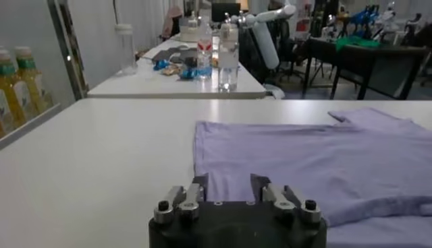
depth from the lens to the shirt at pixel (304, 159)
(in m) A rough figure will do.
0.4
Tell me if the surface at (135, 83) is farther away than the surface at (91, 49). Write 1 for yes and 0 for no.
0
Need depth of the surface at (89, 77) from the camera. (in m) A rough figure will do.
2.1
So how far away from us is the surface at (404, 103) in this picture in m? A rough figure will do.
0.7
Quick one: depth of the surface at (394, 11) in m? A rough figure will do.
6.3
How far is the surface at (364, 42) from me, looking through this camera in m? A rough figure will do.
2.4
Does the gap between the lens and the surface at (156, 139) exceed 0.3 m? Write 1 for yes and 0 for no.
1
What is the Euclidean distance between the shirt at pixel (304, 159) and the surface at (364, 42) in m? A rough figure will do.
2.7
